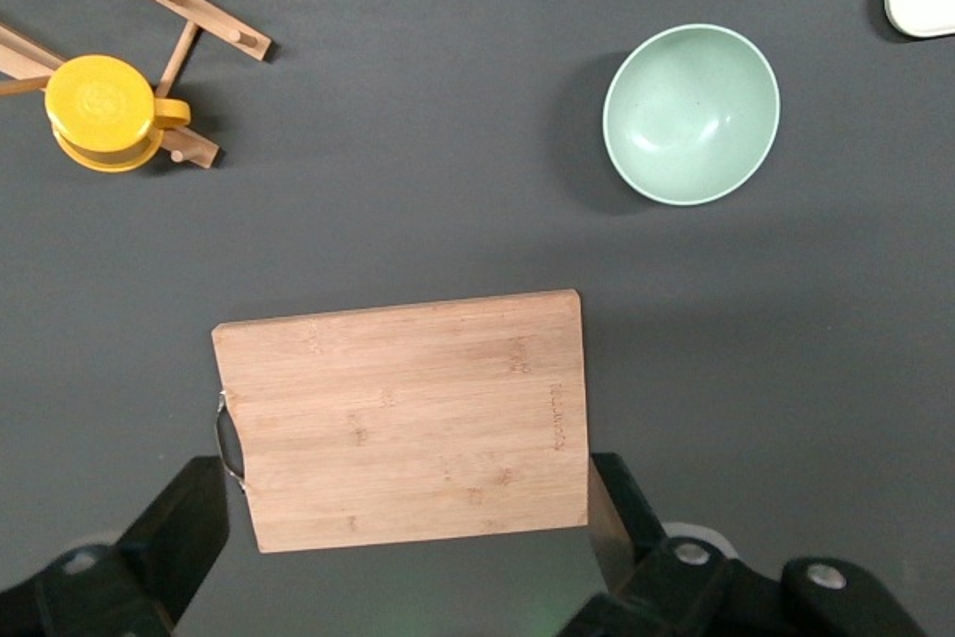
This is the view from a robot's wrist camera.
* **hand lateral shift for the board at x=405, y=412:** left by 30 millimetres
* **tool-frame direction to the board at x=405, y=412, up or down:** down
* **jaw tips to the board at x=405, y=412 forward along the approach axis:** 400 millimetres
